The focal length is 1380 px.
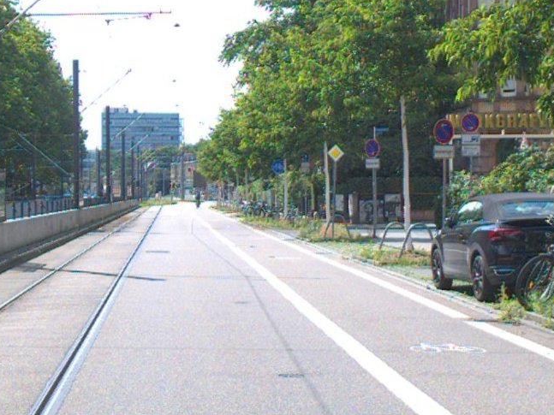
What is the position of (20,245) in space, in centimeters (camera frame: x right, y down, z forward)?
(-672, 95, 3596)

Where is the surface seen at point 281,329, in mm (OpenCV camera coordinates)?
(46, 1366, 16375)

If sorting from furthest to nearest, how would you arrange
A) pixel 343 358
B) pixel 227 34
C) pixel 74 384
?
pixel 227 34 → pixel 343 358 → pixel 74 384

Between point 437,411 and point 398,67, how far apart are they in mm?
23412

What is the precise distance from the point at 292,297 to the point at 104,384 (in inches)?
402

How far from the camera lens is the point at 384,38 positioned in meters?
31.4

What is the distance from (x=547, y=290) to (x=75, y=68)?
4429 centimetres

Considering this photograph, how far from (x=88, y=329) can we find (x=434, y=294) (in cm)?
795

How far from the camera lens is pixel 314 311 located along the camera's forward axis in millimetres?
18769

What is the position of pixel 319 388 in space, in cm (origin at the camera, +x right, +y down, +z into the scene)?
(34, 140, 1129)

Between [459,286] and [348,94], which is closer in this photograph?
[459,286]

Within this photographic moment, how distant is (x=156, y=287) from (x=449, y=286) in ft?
16.2

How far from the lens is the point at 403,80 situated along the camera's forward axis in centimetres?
3206

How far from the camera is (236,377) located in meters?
11.9

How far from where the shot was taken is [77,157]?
61.0 meters

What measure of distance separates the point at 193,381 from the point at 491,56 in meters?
7.05

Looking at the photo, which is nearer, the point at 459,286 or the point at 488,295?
the point at 488,295

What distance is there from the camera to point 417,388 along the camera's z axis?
11.3 meters

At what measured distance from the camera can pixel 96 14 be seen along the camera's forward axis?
3098cm

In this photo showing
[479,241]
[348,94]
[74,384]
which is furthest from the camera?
[348,94]

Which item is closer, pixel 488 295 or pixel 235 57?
pixel 488 295

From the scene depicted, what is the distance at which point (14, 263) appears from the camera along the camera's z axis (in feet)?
98.5

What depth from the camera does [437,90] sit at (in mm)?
32680
